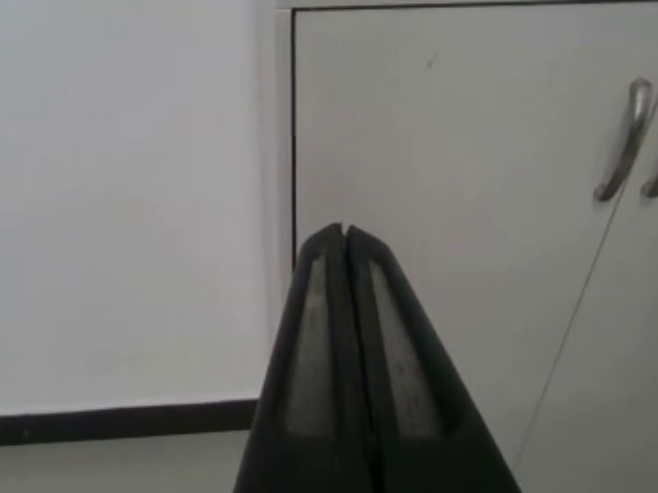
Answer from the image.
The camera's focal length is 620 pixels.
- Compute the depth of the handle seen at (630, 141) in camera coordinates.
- 42.4 cm
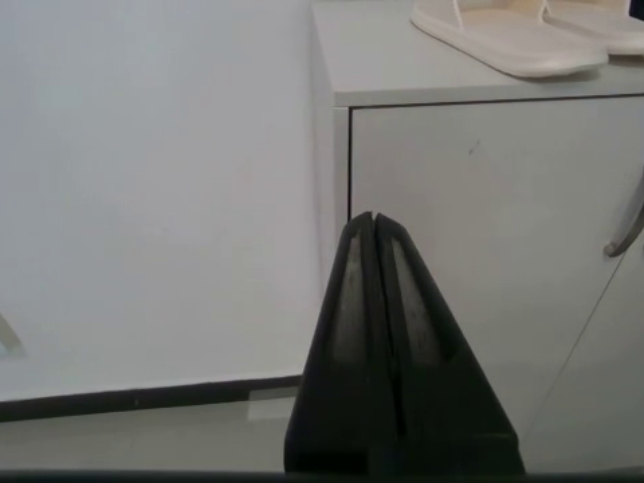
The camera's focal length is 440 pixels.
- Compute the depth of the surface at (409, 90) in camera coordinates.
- 25.8 cm
